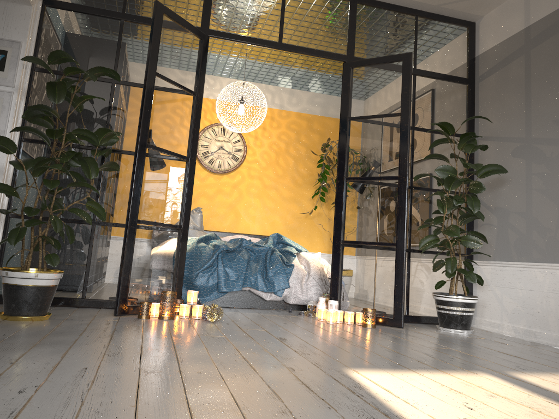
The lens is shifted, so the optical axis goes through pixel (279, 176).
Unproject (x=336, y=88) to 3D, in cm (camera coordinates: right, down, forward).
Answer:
(82, -129, 702)

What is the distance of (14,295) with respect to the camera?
2.84m

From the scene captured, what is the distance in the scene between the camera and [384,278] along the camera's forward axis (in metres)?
3.94

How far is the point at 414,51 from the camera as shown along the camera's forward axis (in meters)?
4.70

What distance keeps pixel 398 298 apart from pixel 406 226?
1.89 ft

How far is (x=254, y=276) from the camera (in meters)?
4.36

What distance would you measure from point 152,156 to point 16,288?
125 cm

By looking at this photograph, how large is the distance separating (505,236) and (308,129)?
141 inches

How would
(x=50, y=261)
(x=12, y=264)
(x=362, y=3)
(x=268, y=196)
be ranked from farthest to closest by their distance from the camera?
1. (x=268, y=196)
2. (x=362, y=3)
3. (x=12, y=264)
4. (x=50, y=261)

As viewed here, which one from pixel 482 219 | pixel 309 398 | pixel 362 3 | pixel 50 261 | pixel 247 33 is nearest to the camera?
pixel 309 398

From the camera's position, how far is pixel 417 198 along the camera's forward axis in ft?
14.7

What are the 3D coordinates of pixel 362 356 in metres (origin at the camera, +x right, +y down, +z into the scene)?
(0.44, 0.95, 2.56)

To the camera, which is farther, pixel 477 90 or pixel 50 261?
pixel 477 90

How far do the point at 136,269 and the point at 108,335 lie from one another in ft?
2.72

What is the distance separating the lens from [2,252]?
353 centimetres

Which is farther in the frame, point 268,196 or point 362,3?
point 268,196

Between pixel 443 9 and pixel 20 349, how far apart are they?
4.48 meters

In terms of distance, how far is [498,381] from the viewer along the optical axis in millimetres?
2216

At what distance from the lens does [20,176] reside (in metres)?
3.64

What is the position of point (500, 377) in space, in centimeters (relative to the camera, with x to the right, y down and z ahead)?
(105, 96, 230)

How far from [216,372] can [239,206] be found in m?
4.79

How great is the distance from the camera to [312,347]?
2.72 meters

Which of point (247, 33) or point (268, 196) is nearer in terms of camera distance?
point (247, 33)
